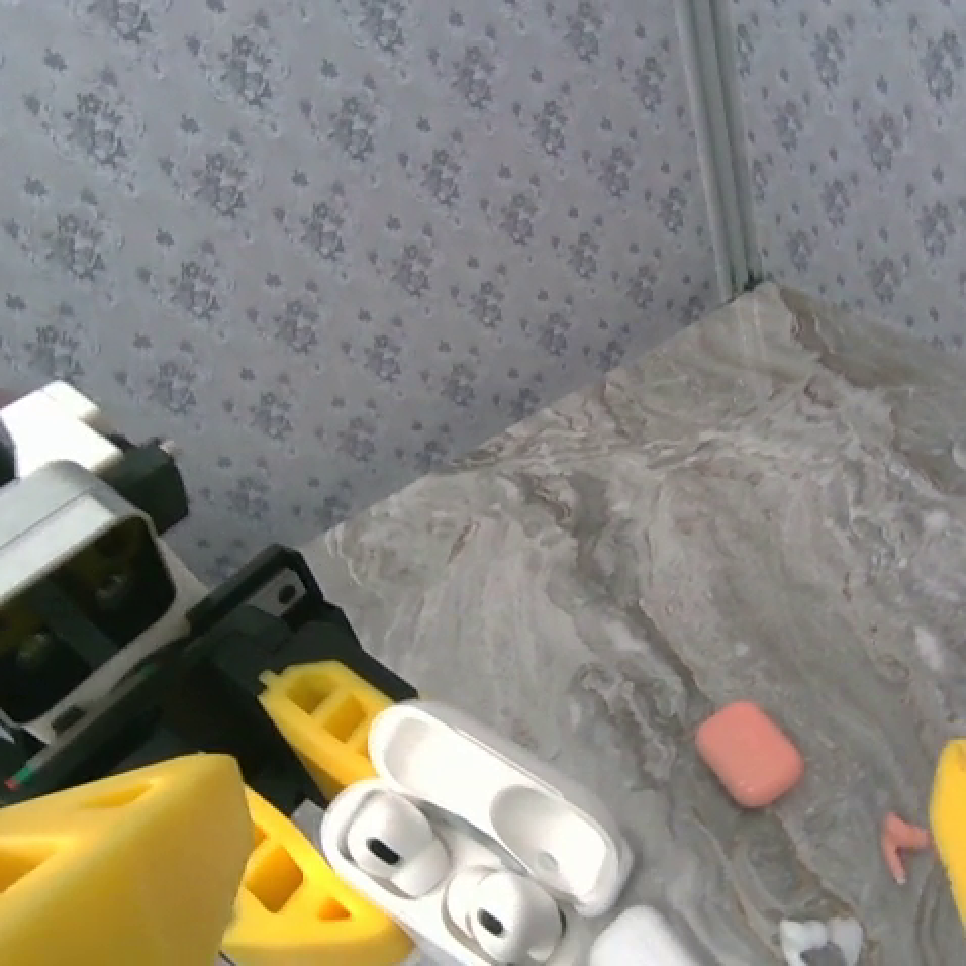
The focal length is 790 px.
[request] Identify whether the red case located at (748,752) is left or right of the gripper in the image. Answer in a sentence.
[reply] To grasp the red case located at (748,752), the jaws have to slide right.
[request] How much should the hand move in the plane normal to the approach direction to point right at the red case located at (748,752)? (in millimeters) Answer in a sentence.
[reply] The sideways and vertical offset from the gripper's axis to the red case located at (748,752) is 94 millimeters to the right and 251 millimeters down.
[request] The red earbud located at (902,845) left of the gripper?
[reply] no
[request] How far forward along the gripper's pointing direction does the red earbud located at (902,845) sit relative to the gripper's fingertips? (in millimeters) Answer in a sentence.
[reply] The approach-axis offset between the TCP and the red earbud located at (902,845) is 211 millimeters.
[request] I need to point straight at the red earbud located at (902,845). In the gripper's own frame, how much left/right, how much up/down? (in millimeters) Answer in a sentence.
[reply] In the end effector's frame, pointing the fingers straight at the red earbud located at (902,845) calls for a shift of 163 millimeters to the right and 262 millimeters down.
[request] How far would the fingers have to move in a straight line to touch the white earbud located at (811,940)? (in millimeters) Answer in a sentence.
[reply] Measured at the fingertips, my distance to the white earbud located at (811,940) is 351 millimeters.
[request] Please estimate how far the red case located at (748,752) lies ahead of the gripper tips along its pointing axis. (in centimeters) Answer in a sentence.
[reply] For the fingertips to be even with the red case located at (748,752), the arm must advance 27 centimeters.
